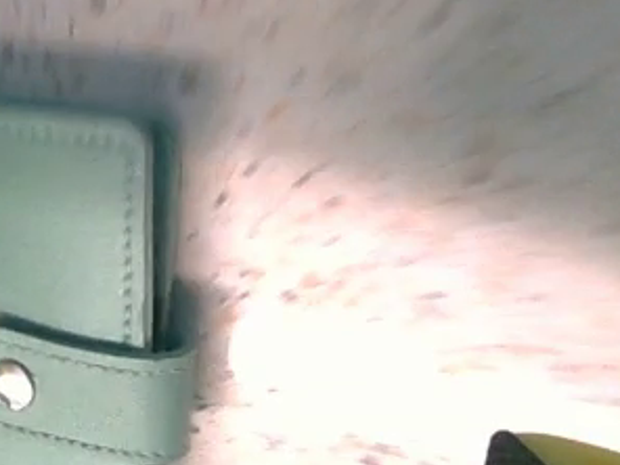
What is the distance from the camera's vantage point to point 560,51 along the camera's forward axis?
13.3cm

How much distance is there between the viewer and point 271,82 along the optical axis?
0.14 meters

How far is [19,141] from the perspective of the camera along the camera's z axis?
0.15 m

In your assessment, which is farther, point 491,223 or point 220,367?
point 220,367

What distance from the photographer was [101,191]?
0.15m

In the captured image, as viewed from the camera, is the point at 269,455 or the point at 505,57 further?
the point at 269,455

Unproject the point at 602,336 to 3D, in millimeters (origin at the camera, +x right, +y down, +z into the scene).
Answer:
(47, 17, 143)

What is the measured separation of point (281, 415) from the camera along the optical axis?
16.2cm

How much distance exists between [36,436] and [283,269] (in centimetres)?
5.9

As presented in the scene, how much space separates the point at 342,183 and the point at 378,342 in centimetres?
3.0

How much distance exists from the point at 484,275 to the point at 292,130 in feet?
0.14

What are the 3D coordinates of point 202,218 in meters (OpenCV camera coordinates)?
(-0.021, -0.003, 0.155)

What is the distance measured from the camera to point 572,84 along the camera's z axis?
13.4 centimetres

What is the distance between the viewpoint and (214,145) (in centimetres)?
15.1

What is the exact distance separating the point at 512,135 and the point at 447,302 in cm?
3.1

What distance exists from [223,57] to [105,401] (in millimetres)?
66

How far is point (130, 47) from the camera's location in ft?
0.49

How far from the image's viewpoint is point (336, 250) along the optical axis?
5.93 inches

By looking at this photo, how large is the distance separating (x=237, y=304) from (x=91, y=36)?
0.193ft

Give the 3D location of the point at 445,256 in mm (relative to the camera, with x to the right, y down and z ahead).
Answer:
(23, 4, 146)
